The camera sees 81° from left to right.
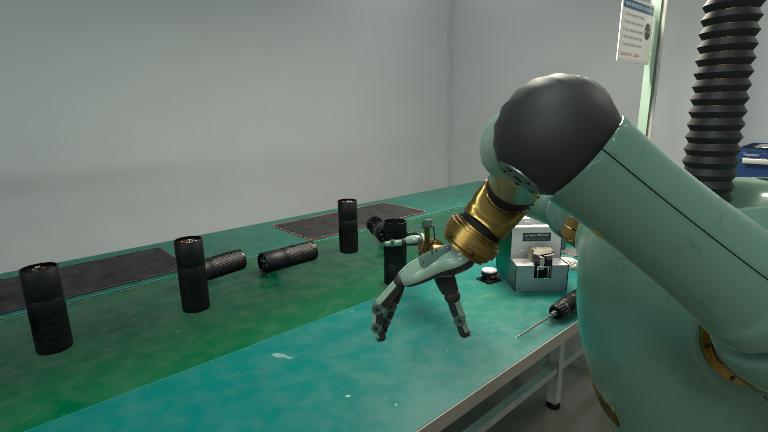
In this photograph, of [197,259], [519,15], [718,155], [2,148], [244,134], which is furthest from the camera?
[519,15]

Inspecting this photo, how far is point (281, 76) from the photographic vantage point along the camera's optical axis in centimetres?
292.7

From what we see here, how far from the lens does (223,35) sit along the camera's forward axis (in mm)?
2639

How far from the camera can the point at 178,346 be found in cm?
87.0

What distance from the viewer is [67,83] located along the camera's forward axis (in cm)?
218.3

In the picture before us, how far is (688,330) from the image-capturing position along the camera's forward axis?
0.34m

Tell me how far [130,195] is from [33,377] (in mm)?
1886

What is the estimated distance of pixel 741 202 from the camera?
17.76 inches

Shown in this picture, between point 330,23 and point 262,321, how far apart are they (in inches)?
104.32

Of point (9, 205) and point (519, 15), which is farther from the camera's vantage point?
point (519, 15)

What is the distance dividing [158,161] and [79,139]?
381 millimetres

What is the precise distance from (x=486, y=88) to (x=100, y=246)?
9.831 ft

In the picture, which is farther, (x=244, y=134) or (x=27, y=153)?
(x=244, y=134)

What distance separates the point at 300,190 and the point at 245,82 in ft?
2.63

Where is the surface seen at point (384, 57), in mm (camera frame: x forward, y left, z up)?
(3476, -4, 1228)

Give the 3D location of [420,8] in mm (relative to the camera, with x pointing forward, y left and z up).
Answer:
(3643, -296, 1684)

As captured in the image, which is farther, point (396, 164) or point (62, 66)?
point (396, 164)

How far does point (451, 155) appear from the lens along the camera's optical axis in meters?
4.15

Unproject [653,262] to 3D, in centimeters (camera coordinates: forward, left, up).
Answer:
(25.7, -15.4, -2.7)

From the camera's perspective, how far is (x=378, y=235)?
148.4 cm

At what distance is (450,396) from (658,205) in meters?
0.55

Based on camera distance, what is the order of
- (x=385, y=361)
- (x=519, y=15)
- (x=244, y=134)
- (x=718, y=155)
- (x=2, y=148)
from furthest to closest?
1. (x=519, y=15)
2. (x=244, y=134)
3. (x=2, y=148)
4. (x=385, y=361)
5. (x=718, y=155)

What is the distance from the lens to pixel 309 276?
48.16 inches
